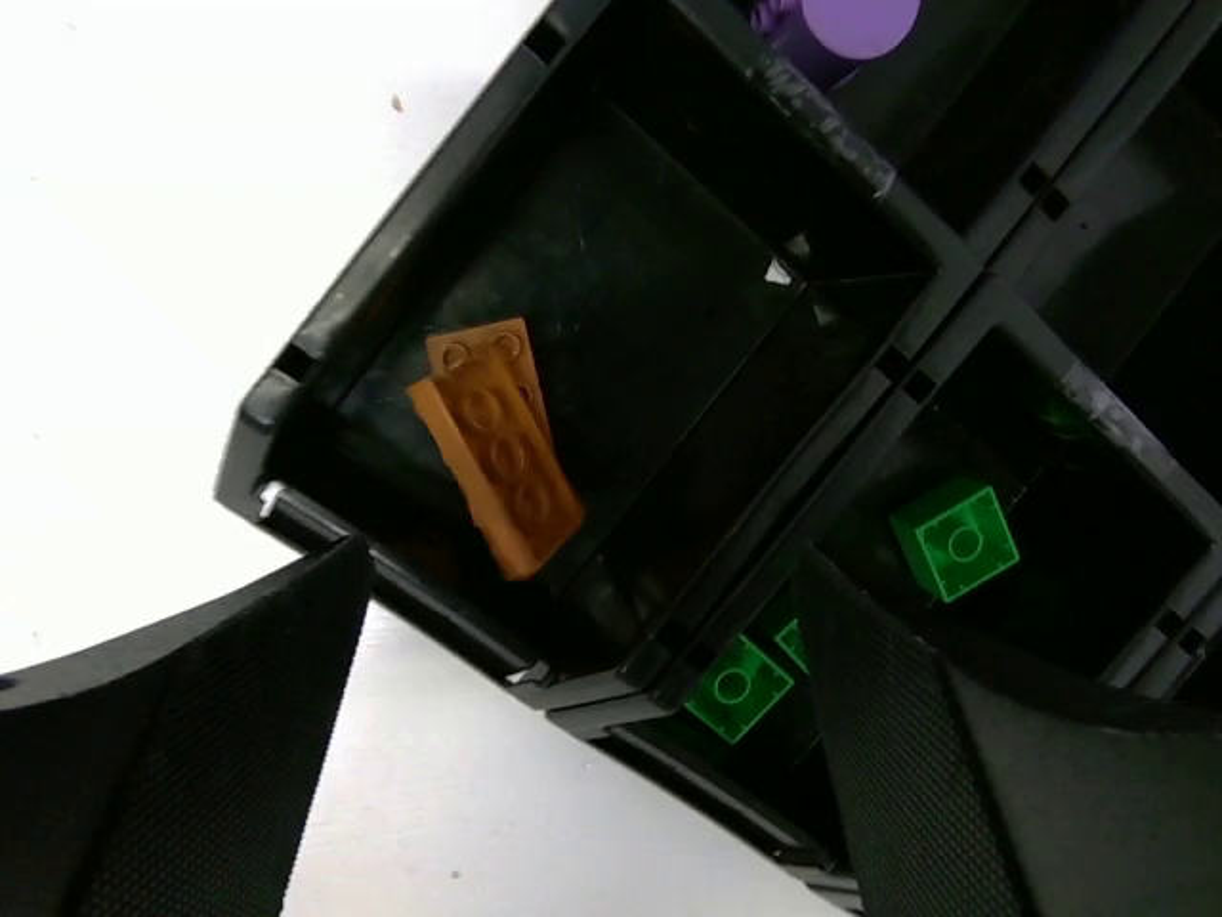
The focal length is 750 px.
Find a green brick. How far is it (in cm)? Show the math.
Position in the image: (957, 543)
Opposite edges: (908, 562), (1003, 515)
Apparent span = √((1003 − 908)² + (562 − 515)²) = 106 px
Physical span ≈ 3.6 cm
Distance = focal length × physical span ÷ apparent span = 750 × 3.6 ÷ 106 = 25.5 cm
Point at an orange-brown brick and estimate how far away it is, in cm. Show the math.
Position in the image: (527, 511)
Opposite edges: (453, 372), (549, 555)
Apparent span = √((549 − 453)² + (555 − 372)²) = 207 px
Physical span ≈ 6.3 cm
Distance = focal length × physical span ÷ apparent span = 750 × 6.3 ÷ 207 = 22.8 cm
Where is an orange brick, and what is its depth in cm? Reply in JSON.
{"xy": [451, 348], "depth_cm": 22.8}
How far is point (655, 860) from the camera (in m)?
0.292
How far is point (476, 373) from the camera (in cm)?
22.9
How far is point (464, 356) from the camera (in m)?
0.228
